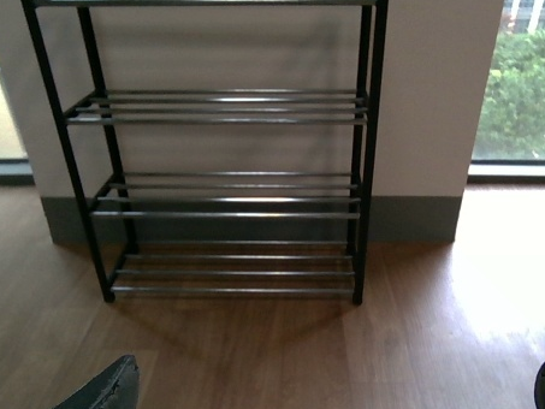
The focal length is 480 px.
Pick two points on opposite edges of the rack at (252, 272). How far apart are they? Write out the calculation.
True span ≈ 51.9 cm
Edges: (59, 137), (375, 137)
Span in pixels = 375 − 59 = 316 px
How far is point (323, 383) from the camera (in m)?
0.747
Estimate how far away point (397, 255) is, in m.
1.043
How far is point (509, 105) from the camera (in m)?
1.350
